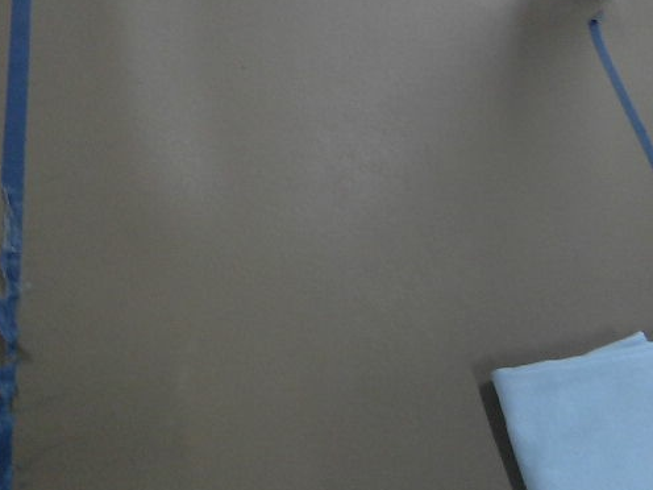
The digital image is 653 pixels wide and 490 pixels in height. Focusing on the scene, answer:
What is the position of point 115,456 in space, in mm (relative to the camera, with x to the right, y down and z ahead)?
(-86, 86, 251)

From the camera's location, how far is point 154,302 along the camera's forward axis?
0.935 ft

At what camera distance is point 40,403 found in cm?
25.4

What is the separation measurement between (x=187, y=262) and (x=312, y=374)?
8.1 cm

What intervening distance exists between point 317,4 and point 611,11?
0.250 meters

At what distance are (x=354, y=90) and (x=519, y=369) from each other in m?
0.190

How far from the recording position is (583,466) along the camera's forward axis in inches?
11.67

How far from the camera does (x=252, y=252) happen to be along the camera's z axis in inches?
12.15

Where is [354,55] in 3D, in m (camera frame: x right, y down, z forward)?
(0.018, -0.121, 0.391)

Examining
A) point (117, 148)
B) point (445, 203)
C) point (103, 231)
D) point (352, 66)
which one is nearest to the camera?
point (103, 231)

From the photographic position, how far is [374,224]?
13.16 inches

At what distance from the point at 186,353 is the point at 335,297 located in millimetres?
77

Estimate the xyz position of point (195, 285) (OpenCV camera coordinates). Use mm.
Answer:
(-62, 19, 293)

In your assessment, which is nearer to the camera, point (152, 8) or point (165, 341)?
point (165, 341)

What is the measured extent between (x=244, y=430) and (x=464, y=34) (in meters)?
0.308

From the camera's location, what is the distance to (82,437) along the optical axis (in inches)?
9.91

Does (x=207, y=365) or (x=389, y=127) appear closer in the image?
(x=207, y=365)

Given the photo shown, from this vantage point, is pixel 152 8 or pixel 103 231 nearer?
pixel 103 231

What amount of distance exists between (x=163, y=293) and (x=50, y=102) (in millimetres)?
122

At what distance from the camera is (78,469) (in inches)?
9.69

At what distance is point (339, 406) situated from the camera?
0.928 ft

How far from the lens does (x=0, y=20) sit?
0.336m

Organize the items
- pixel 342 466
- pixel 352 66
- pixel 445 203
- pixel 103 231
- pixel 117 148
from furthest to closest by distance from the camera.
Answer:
1. pixel 352 66
2. pixel 445 203
3. pixel 117 148
4. pixel 103 231
5. pixel 342 466
